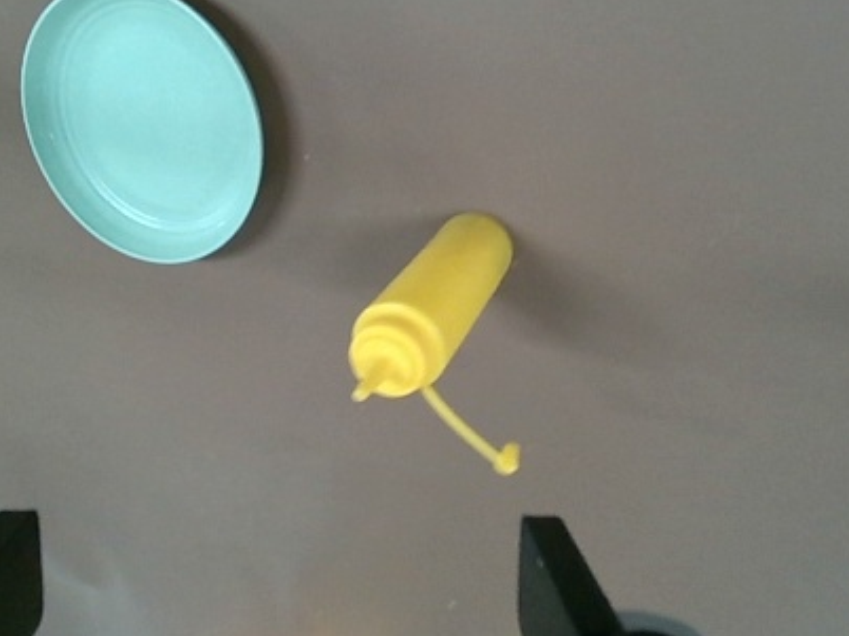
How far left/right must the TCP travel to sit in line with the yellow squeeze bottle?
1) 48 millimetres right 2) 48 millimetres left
1
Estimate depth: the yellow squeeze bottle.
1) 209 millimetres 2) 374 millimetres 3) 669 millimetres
2
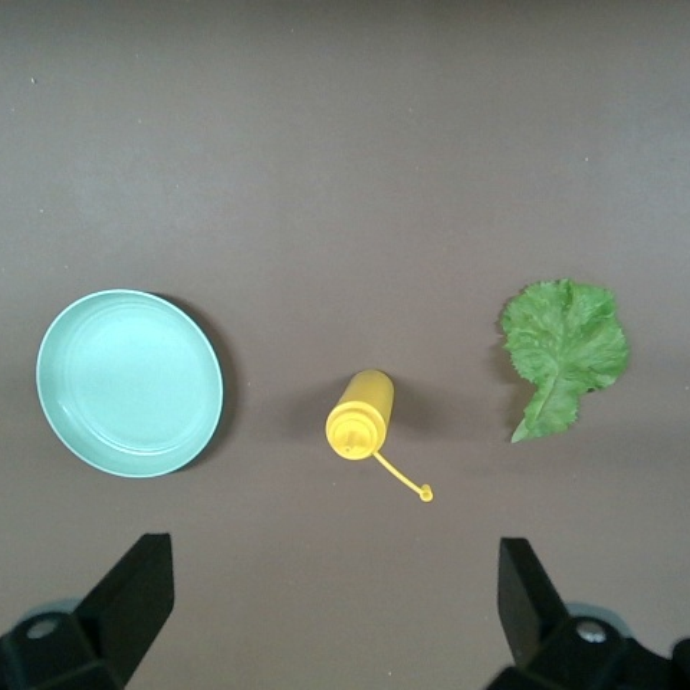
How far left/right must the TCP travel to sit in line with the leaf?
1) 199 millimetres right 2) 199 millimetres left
1
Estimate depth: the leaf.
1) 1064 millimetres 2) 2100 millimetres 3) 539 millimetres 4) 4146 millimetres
3
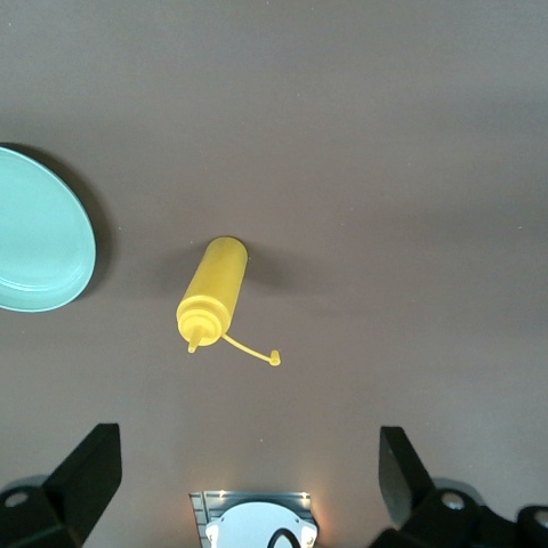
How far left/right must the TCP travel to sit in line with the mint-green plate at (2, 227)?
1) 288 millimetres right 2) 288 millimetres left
2
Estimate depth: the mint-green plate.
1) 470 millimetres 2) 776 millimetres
1
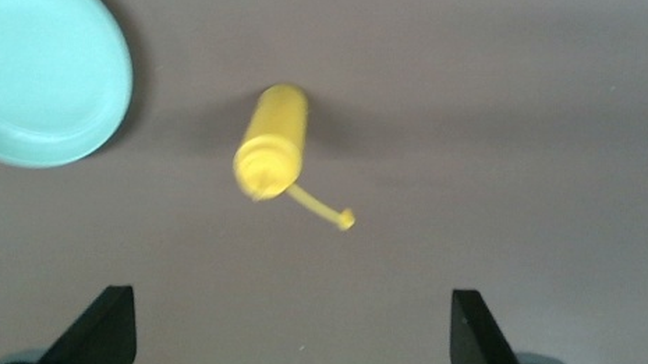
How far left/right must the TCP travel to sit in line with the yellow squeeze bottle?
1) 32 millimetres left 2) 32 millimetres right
1
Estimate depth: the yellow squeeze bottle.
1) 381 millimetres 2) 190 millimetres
1
